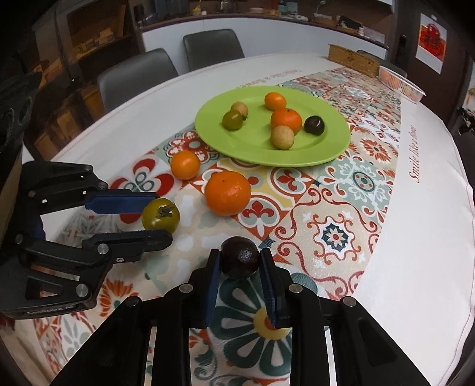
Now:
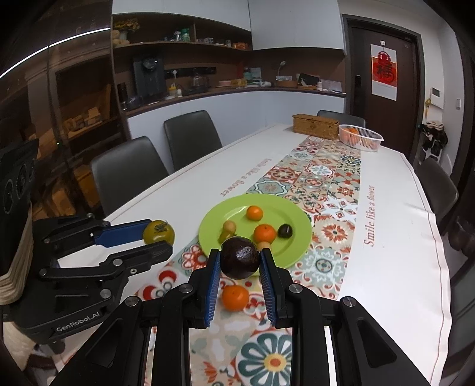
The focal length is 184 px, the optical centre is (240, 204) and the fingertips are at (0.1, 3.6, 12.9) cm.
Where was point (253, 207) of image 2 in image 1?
[274, 94]
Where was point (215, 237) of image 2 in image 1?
[217, 119]
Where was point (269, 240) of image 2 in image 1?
[292, 127]
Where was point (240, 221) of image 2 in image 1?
[255, 110]
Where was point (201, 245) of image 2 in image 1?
[197, 131]
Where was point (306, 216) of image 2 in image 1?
[342, 118]
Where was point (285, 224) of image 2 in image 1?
[315, 116]
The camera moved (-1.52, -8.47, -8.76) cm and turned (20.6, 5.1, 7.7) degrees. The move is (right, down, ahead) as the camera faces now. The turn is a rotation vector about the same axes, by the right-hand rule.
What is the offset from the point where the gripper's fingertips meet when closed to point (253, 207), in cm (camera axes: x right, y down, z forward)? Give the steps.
Same point in image 1: (274, 94)
Lens distortion: too large to triangulate
Depth by eye ≈ 38.0 cm
Right of the camera = (x - centre x) · depth / focal length = (253 - 240) · 38.0 / 184 = 2.7 cm
Down from the camera = (y - centre y) · depth / focal length = (207 - 204) · 38.0 / 184 = 0.6 cm
From the fingertips = (right, down, depth) - fingertips = (2.7, 0.6, 38.0) - (0.1, 3.6, 12.9) = (2.6, -3.0, 25.1) cm
Would closing now pinch that exact spot? no
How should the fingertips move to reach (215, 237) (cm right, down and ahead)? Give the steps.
Same point in image 1: (217, 119)
Lens distortion: too large to triangulate
Depth by eye ≈ 34.9 cm
Right of the camera = (x - centre x) · depth / focal length = (215 - 240) · 34.9 / 184 = -4.7 cm
Down from the camera = (y - centre y) · depth / focal length = (237 - 204) · 34.9 / 184 = 6.3 cm
From the fingertips = (right, down, depth) - fingertips = (-4.7, 6.3, 34.9) - (0.1, 3.6, 12.9) = (-4.8, 2.7, 22.0) cm
Would closing now pinch that exact spot? no
